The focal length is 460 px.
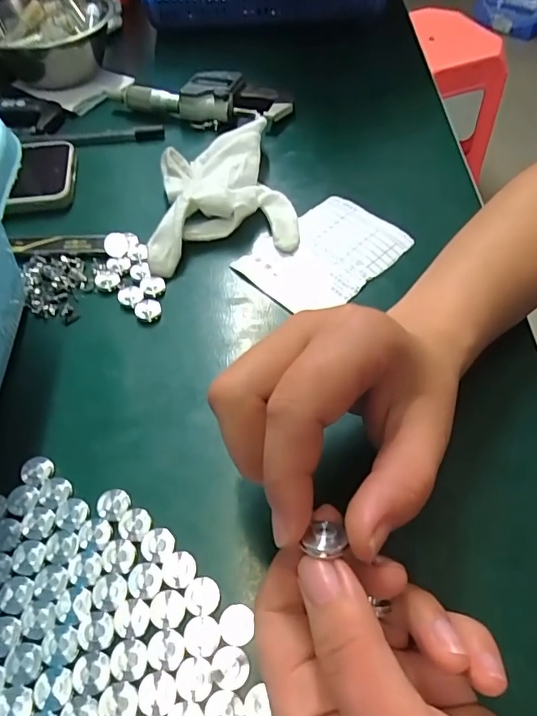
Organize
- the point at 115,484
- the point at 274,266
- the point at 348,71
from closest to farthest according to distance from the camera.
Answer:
the point at 115,484 < the point at 274,266 < the point at 348,71

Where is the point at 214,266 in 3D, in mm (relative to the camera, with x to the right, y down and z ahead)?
(-37, -61, 316)

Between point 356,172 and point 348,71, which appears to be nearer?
point 356,172

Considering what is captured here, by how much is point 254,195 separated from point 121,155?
0.465ft

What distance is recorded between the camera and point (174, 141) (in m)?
0.408

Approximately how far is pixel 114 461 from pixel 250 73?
1.209 feet

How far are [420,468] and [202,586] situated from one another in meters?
0.111

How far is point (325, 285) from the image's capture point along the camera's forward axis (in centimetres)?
30.1

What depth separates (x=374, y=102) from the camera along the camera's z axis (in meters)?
0.417

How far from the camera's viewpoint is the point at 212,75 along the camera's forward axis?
0.416 meters

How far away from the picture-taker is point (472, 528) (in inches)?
8.53

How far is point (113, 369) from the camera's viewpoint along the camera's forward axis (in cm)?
26.9

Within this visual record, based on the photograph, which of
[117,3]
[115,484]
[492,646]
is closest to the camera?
[492,646]

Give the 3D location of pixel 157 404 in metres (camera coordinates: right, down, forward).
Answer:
(-0.062, 0.026, 0.255)

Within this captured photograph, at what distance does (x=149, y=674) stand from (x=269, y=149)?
375 millimetres

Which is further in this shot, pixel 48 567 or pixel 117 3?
pixel 117 3

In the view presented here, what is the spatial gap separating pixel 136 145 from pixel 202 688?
0.399 m

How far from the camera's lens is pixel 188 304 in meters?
0.299

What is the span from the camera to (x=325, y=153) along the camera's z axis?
39.7 centimetres

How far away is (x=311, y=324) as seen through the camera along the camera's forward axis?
0.519 ft

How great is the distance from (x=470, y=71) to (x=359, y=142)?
109.1cm

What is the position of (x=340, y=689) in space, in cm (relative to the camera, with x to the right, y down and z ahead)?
(1.8, 8.2, 10.8)

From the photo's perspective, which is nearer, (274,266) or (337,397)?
(337,397)
